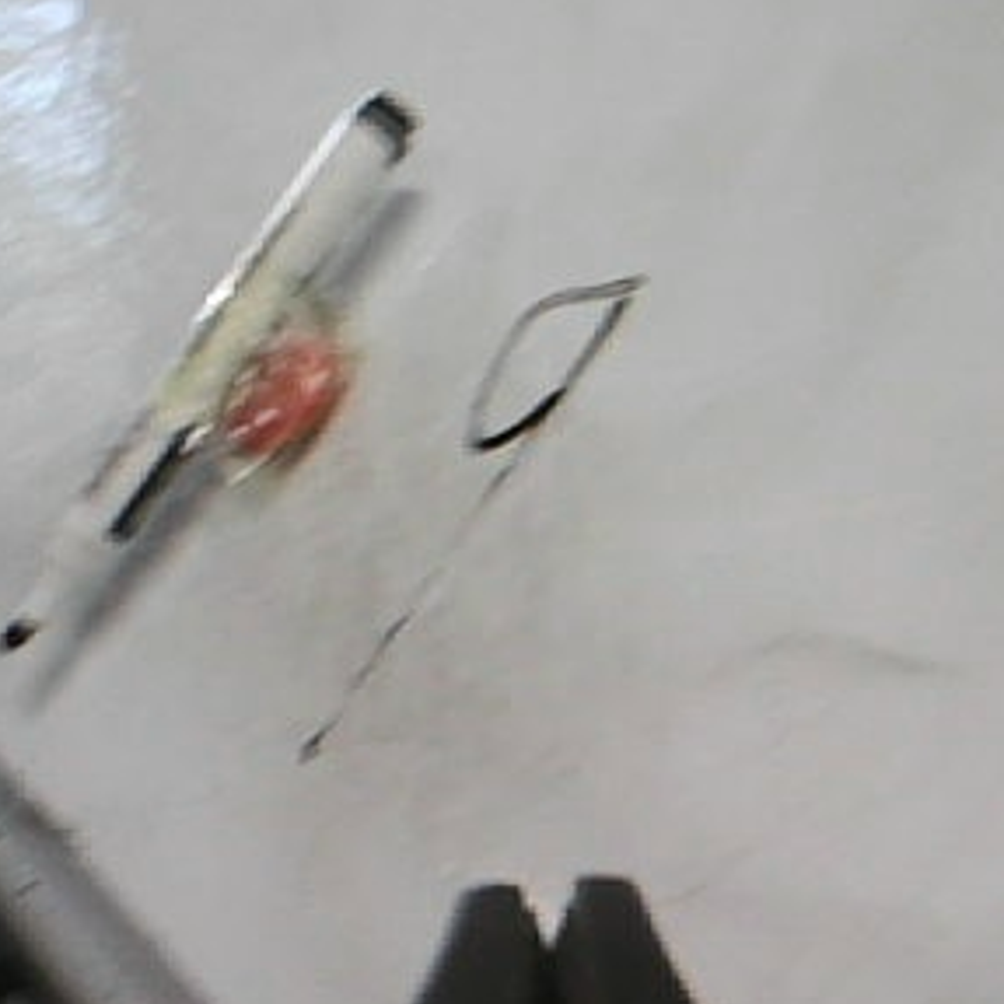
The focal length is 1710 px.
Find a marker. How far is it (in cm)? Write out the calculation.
Location: (341, 183)
Edge pixels: (15, 648), (393, 101)
Apparent span = √((393 - 15)² + (648 - 101)²) = 665 px
Actual span ≈ 14.7 cm
Depth = focal length × actual span / apparent span = 1710 × 14.7 / 665 = 37.8 cm
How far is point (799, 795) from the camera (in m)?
0.263
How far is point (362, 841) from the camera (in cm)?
30.6
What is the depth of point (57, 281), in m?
0.452
